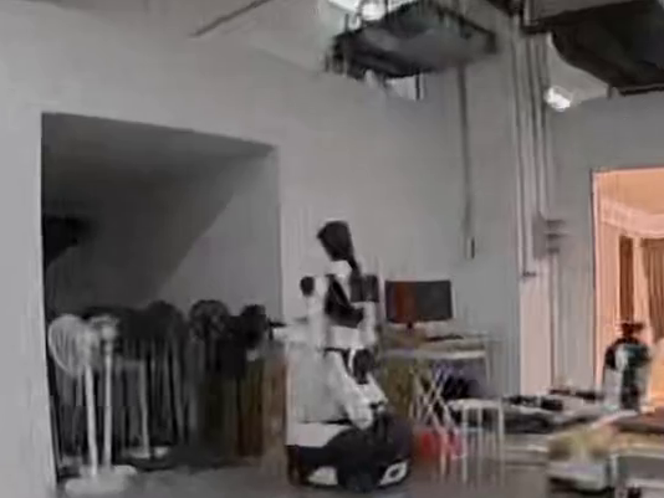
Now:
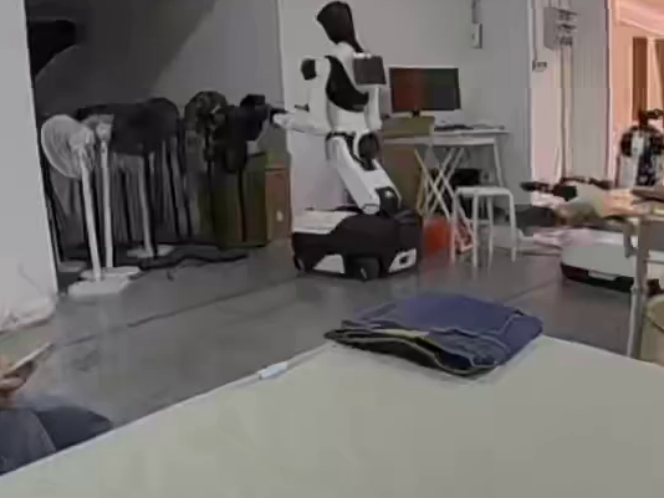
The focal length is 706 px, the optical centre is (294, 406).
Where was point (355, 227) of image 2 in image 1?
[348, 442]
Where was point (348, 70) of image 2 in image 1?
[345, 287]
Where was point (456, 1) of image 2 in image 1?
[450, 214]
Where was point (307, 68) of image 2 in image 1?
[306, 285]
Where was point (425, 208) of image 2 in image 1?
[417, 418]
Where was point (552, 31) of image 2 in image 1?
[541, 241]
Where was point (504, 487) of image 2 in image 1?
out of view
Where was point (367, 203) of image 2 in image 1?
[360, 417]
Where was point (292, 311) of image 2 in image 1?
out of view
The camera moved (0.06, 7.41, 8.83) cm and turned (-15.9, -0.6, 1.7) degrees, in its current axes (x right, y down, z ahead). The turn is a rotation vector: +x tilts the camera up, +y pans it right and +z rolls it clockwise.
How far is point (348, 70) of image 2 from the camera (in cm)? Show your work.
Match in image 1: (345, 287)
Lens distortion: too large to triangulate
Depth ~ 357.4 cm
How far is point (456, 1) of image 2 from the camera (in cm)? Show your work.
Match in image 1: (450, 214)
Lens distortion: too large to triangulate
Depth ~ 570.9 cm
